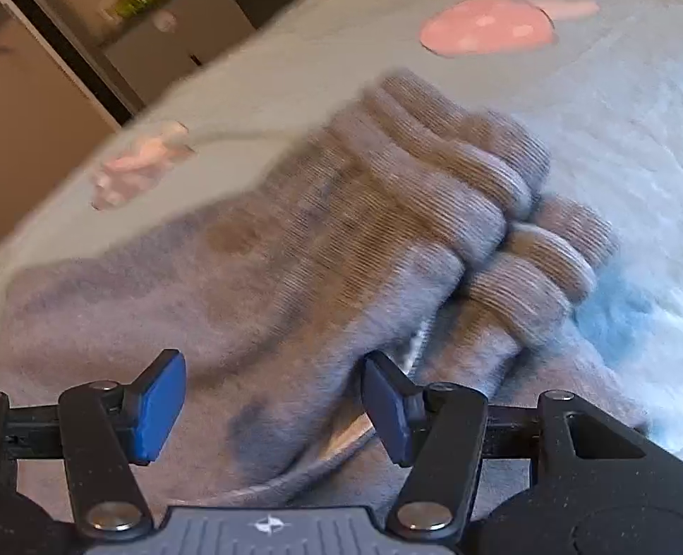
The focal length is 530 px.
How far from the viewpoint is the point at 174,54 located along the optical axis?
1360 millimetres

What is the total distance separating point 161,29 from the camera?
130.6 cm

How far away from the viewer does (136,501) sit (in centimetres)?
5.9

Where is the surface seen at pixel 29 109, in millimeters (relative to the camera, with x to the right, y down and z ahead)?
(-1096, -593, 1574)

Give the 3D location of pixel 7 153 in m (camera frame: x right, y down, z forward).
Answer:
(-1.215, -0.448, 1.620)

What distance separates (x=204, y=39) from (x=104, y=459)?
1.514m

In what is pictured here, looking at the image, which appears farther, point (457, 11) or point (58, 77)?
point (58, 77)

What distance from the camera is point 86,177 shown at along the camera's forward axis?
60.5 cm

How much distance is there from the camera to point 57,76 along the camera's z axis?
5.085 feet

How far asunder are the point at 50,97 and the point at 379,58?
5.262ft

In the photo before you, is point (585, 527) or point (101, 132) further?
point (101, 132)

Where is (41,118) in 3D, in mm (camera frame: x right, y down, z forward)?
(-1061, -563, 1606)

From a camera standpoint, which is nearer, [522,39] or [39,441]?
[39,441]

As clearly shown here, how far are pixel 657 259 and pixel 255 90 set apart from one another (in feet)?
1.432

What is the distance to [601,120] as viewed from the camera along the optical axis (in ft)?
0.941

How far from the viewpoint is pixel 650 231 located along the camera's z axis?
9.06 inches

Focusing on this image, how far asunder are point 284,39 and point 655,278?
1.701 ft

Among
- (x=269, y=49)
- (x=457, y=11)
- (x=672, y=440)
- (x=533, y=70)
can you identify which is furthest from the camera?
(x=269, y=49)

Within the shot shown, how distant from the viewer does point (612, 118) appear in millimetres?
283

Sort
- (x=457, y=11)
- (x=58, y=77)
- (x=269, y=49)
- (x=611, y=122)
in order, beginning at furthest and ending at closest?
(x=58, y=77), (x=269, y=49), (x=457, y=11), (x=611, y=122)

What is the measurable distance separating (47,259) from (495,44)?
49.2 centimetres

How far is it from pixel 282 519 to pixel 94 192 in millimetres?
588

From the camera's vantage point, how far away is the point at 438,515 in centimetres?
6.1
